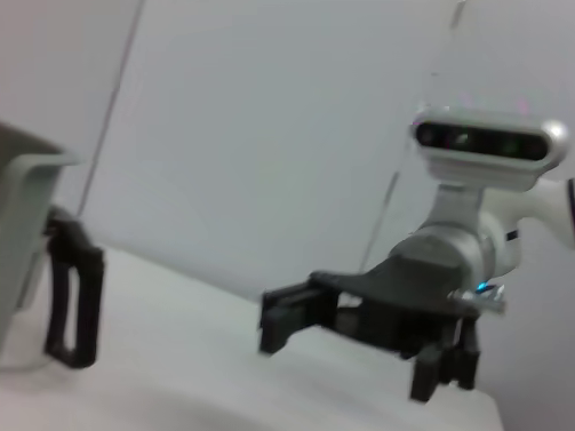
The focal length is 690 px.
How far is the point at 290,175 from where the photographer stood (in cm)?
90.6

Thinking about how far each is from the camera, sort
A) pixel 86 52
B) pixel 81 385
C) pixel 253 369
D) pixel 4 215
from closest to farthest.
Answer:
1. pixel 4 215
2. pixel 81 385
3. pixel 253 369
4. pixel 86 52

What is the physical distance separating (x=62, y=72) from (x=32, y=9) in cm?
10.2

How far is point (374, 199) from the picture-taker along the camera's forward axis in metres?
0.897

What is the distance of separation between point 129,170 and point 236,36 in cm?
22.9

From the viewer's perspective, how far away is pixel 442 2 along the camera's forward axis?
0.854 metres

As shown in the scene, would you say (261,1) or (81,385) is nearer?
(81,385)

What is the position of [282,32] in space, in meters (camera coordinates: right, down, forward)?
(-0.006, -0.231, 0.883)

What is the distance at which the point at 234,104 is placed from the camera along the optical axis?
903mm

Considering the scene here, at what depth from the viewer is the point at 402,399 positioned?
0.741 meters

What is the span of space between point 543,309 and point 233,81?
479mm

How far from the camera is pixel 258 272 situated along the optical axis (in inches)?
36.63

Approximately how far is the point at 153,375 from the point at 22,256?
28.6 centimetres

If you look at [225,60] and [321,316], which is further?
[225,60]

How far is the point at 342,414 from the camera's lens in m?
0.650

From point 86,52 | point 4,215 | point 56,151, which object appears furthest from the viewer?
point 86,52

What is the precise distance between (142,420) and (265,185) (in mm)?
449

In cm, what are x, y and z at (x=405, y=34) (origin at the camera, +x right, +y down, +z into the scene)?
(14.4, -22.1, 86.4)

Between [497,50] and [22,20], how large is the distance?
0.541 metres

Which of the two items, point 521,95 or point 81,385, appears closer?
point 81,385

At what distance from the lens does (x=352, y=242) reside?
90.8cm

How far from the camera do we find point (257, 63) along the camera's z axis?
0.892m

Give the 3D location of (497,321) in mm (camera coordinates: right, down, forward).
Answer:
(260, 132, 879)
